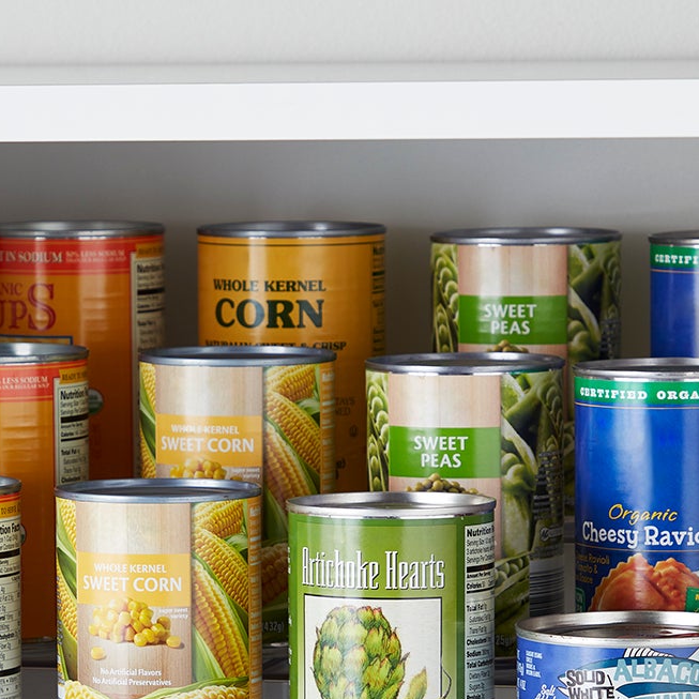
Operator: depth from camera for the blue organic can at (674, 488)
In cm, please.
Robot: 112.4 centimeters.
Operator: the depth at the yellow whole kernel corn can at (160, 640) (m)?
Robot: 1.120 meters.
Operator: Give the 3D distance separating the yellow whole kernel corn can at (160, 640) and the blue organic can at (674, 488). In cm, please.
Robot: 19.1 centimeters.
